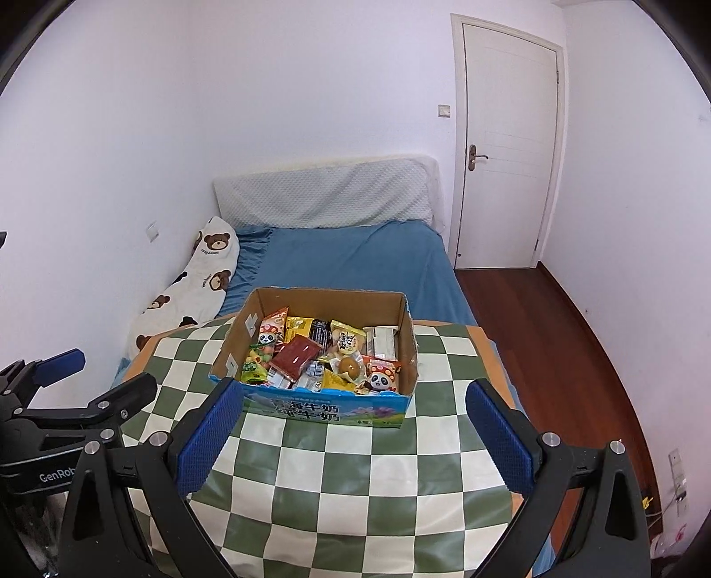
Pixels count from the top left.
* **range to the surface at x=380, y=204:** 6 ft
* **the surface at x=239, y=146 depth estimate:** 5 ft
* **nearer of the surface at x=238, y=140 and the surface at x=399, y=450:** the surface at x=399, y=450
